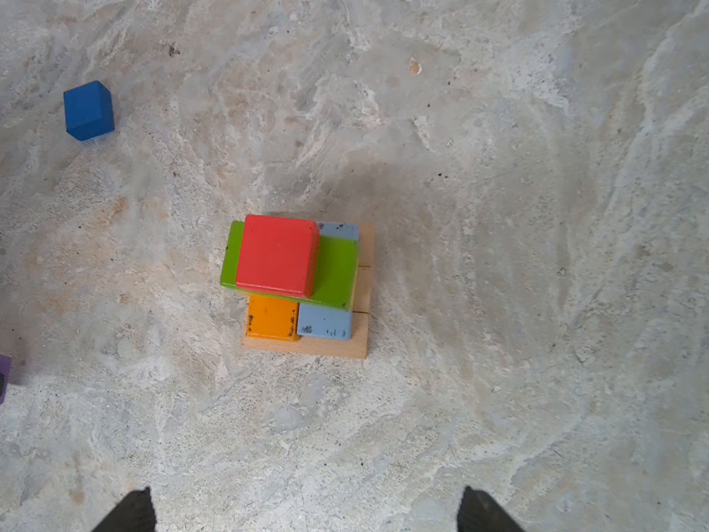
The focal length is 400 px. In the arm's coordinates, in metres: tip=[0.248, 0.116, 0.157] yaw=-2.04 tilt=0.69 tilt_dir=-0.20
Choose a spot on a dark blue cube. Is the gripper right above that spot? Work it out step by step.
Dark blue cube: pixel (89, 109)
Where the gripper would land: (355, 425)
Error right in the image ≈ -0.182 m
Error up in the image ≈ 0.200 m
Image right, in the arm's axes = (cos(yaw), sin(yaw)) = (cos(-2.04), sin(-2.04)) = (-0.452, -0.892)
Image up, in the arm's axes = (-sin(yaw), cos(yaw)) = (0.892, -0.452)
Move = error right × image right + error up × image up = -0.182 × (-0.452, -0.892) + 0.200 × (0.892, -0.452) = (0.261, 0.072) m
Target = tip + move = (0.248, 0.116) + (0.261, 0.072) = (0.509, 0.188) m
Length of the move = √(0.261² + 0.072²) = 0.271 m
Lined up (within 0.02 m)? 0.271 ≥ 0.02, so no
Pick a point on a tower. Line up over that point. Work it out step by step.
Tower: pixel (298, 283)
Where the gripper would land: (355, 425)
Error right in the image ≈ -0.015 m
Error up in the image ≈ 0.062 m
Image right, in the arm's axes = (cos(yaw), sin(yaw)) = (cos(-2.04), sin(-2.04)) = (-0.452, -0.892)
Image up, in the arm's axes = (-sin(yaw), cos(yaw)) = (0.892, -0.452)
Move = error right × image right + error up × image up = -0.015 × (-0.452, -0.892) + 0.062 × (0.892, -0.452) = (0.062, -0.015) m
Target = tip + move = (0.248, 0.116) + (0.062, -0.015) = (0.310, 0.101) m
Length of the move = √(0.062² + (-0.015)²) = 0.064 m
Already lined up (within 0.02 m)? 0.064 ≥ 0.02, so no
